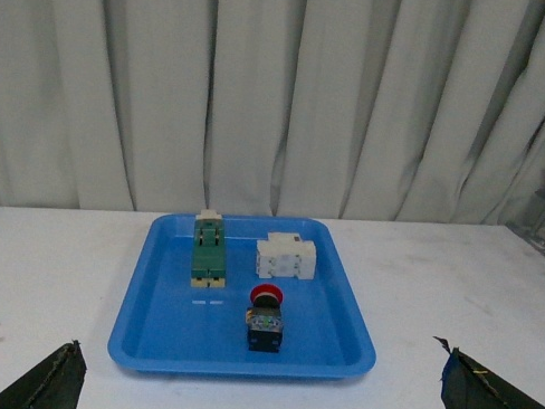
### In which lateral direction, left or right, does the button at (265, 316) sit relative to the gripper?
right

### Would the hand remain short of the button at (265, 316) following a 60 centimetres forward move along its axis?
no

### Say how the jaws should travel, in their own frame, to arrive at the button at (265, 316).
right by 4.2 centimetres, down by 22.4 centimetres, forward by 29.8 centimetres

